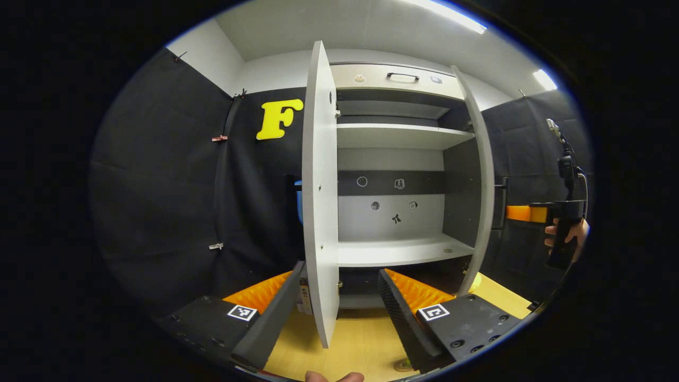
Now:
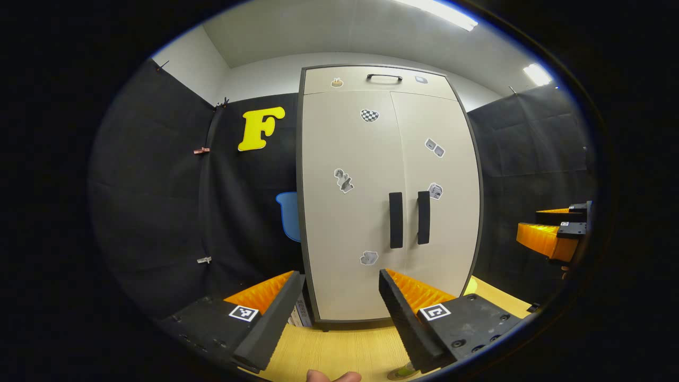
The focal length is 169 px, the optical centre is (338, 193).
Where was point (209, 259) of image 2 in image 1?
[221, 245]
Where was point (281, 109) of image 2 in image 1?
[299, 101]
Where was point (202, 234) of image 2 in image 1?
[215, 219]
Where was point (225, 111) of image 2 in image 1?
[243, 101]
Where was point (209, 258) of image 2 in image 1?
[221, 244]
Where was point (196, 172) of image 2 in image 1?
[213, 159]
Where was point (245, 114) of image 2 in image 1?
[263, 105]
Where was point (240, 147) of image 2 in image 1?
[258, 136]
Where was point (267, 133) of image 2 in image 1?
[286, 124]
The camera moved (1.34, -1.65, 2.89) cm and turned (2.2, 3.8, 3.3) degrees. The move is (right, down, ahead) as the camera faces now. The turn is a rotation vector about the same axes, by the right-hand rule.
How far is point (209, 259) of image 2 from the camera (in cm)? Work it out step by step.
In image 1: (221, 245)
Lens distortion: too large to triangulate
Estimated depth ≈ 72.9 cm
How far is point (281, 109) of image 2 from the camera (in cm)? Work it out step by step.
In image 1: (299, 101)
Lens distortion: too large to triangulate
Estimated depth ≈ 93.0 cm
